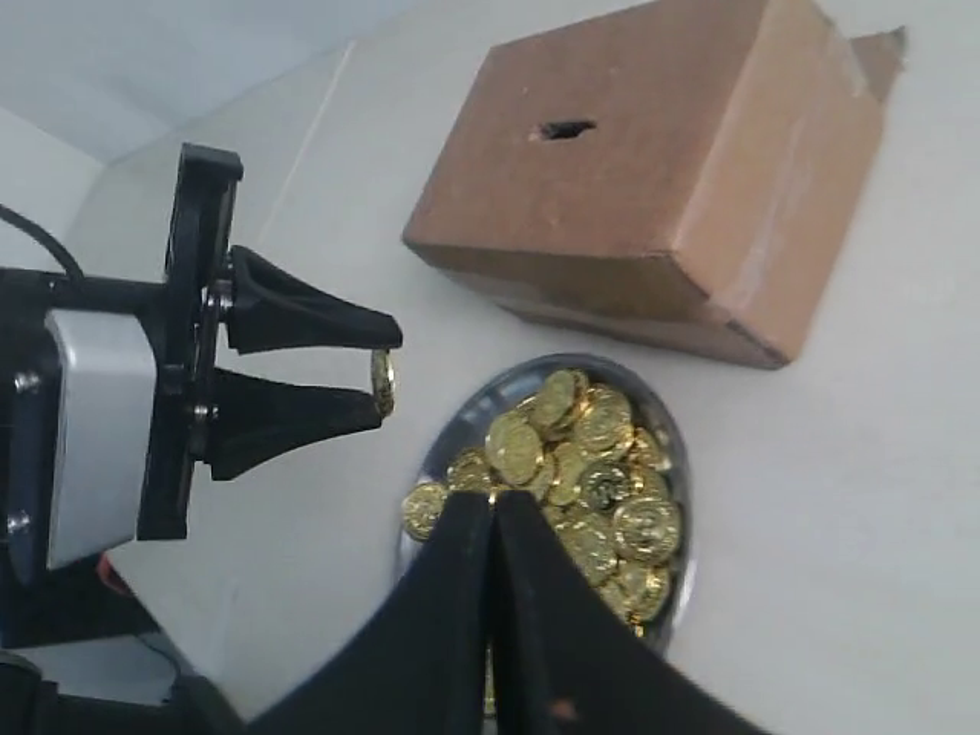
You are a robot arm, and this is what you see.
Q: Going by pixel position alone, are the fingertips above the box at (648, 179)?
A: No.
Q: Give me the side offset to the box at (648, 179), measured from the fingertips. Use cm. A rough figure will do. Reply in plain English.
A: I'd say 7 cm right.
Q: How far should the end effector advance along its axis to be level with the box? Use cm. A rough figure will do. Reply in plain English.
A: 20 cm ahead.
